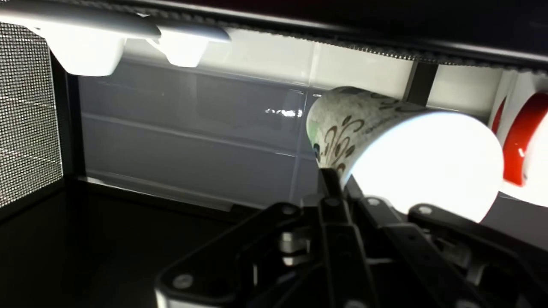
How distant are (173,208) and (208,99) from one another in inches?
7.51

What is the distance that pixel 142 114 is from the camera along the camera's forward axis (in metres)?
0.50

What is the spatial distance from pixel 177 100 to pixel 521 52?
451 mm

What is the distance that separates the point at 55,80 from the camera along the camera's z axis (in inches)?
18.95

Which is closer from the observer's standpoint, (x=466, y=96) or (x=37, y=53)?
(x=466, y=96)

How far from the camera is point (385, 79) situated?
42.4 centimetres

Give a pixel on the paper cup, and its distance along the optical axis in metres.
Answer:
(338, 128), 0.182 metres

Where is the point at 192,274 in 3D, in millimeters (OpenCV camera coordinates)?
(-23, 33, 87)

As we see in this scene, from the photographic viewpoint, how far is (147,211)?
0.51 m

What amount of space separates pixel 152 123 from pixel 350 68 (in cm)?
31.9

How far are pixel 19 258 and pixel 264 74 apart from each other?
396 mm

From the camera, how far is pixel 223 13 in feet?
0.38

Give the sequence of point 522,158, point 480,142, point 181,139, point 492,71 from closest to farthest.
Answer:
1. point 480,142
2. point 522,158
3. point 492,71
4. point 181,139

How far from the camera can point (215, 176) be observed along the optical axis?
52.6 centimetres

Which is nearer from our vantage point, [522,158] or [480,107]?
[522,158]

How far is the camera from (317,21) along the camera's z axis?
10.9cm

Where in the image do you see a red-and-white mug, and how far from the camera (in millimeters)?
(519, 141), 244 millimeters

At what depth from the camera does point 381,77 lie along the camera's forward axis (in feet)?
1.39

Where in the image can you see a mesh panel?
(25, 116)

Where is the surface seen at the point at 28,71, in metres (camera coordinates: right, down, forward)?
(-0.353, -0.119, 0.448)
